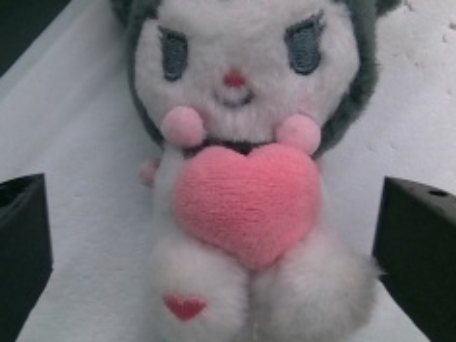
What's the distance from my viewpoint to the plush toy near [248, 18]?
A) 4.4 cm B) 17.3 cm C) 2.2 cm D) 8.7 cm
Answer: D) 8.7 cm
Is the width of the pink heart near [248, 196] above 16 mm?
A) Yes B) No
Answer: A) Yes
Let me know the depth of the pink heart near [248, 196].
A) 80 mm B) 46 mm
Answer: A) 80 mm
